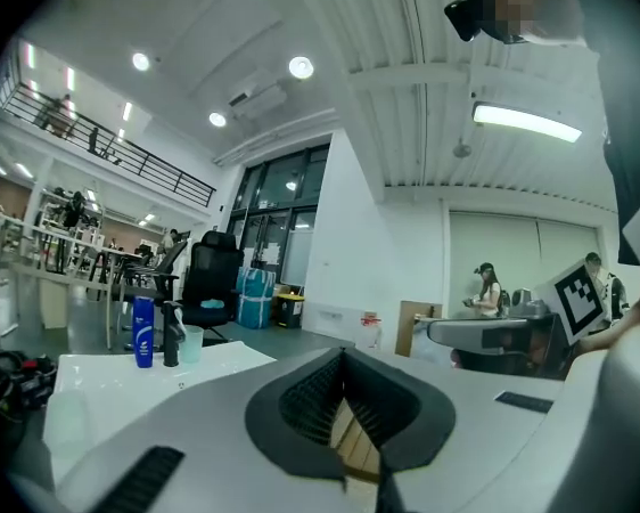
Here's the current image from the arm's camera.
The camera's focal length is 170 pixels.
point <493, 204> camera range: 1.9m.
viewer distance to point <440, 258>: 2.2m.
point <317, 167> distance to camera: 4.2m.
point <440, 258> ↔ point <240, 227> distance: 5.0m.
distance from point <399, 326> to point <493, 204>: 2.5m.
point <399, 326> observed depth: 2.2m.
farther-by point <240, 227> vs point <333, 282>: 2.0m.
